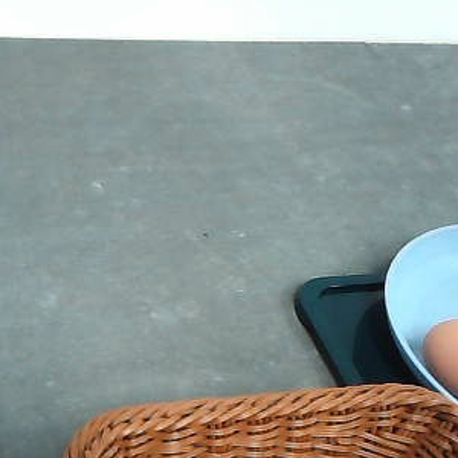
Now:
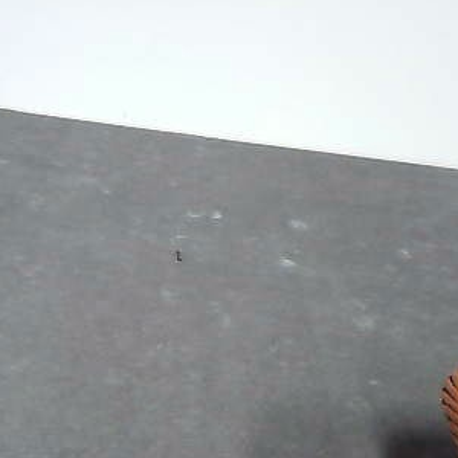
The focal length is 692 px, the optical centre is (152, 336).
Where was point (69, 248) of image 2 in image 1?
out of view
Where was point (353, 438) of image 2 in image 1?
out of view
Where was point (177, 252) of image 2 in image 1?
out of view
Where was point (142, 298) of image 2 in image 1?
out of view
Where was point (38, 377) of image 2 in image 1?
out of view
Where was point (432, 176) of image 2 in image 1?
[138, 56]
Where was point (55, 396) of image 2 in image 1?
out of view
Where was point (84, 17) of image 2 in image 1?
out of view
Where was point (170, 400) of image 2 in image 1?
out of view
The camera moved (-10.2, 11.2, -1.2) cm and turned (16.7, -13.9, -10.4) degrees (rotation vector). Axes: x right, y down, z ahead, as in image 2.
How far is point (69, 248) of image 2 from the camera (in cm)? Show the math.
In image 1: out of view, so can't triangulate
Estimated depth ≈ 47.9 cm
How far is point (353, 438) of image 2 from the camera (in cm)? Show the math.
In image 1: out of view, so can't triangulate
Estimated depth ≈ 34.2 cm
